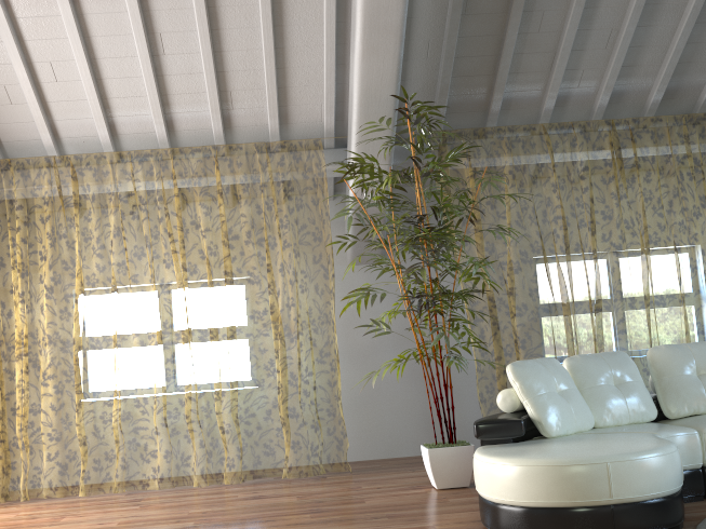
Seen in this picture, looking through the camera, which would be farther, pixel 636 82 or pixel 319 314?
pixel 319 314

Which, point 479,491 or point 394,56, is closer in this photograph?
point 479,491

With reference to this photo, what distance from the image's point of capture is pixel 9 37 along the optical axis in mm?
6293

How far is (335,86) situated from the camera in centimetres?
712

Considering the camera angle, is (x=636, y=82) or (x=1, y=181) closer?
(x=636, y=82)

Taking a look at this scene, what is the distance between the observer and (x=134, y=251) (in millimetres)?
15093

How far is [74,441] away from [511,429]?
38.5 feet

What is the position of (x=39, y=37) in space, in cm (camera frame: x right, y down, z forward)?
(-210, -153, 641)

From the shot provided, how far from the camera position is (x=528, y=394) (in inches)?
194

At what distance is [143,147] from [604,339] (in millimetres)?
7378

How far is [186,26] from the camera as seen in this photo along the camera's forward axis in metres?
6.47

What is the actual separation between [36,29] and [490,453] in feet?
13.6

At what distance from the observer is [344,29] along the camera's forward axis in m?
6.64

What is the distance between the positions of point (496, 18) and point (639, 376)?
2.73m

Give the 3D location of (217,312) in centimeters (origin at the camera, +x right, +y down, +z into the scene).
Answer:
(-204, 73, 1443)

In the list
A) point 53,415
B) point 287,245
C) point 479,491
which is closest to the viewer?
point 479,491

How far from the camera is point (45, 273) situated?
14.4 metres

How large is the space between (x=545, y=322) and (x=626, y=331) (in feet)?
3.40

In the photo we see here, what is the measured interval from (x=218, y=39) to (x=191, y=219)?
8495 mm

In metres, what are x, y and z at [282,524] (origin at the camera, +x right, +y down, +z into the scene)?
(-0.38, 1.41, 5.19)

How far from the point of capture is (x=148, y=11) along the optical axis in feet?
20.7

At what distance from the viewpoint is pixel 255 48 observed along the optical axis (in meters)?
6.70

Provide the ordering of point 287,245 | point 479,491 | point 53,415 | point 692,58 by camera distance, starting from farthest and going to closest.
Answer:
point 53,415
point 287,245
point 692,58
point 479,491
